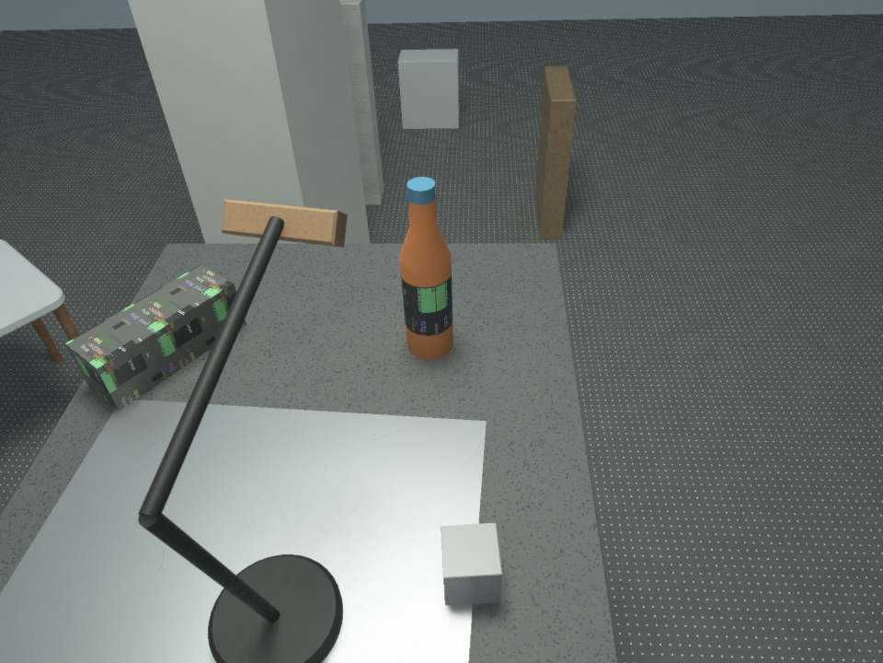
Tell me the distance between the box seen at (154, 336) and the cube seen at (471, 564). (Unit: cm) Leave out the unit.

46.4

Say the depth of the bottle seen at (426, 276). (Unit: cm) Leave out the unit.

75.6

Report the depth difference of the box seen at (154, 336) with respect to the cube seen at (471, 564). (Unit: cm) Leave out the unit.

21.1

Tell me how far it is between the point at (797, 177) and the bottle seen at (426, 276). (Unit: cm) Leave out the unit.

269.4

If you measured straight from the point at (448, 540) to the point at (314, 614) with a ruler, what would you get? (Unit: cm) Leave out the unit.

13.3

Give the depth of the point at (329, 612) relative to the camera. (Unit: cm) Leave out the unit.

58.3

